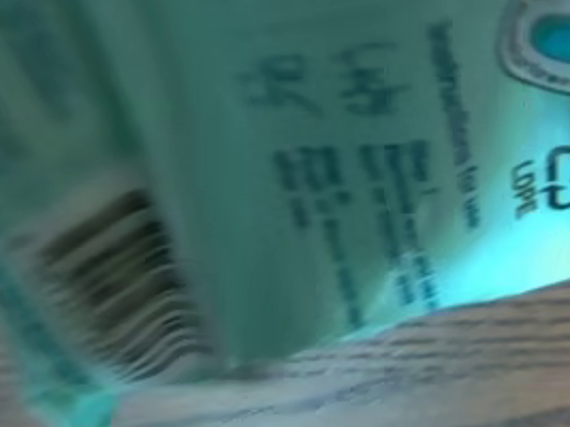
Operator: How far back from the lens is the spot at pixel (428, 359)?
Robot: 10.4 cm
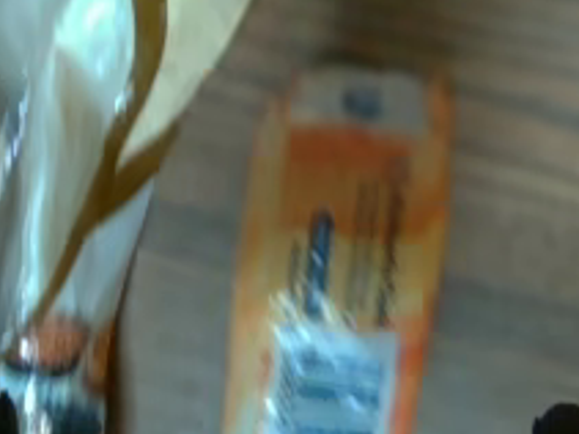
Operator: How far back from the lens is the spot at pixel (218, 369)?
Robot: 18.0 cm
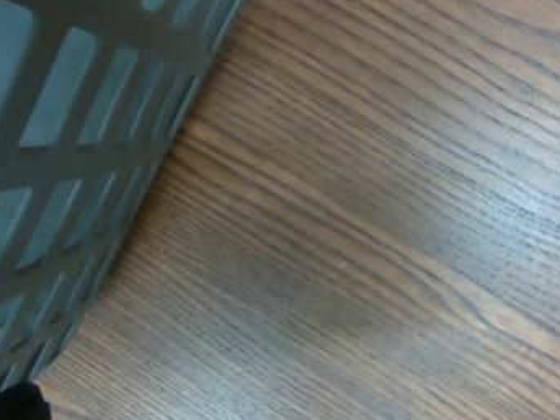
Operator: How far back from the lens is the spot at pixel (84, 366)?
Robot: 27.9 cm
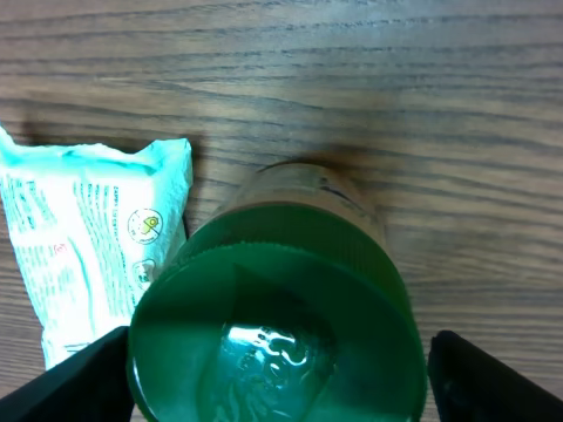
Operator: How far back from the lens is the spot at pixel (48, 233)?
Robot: 14.8 cm
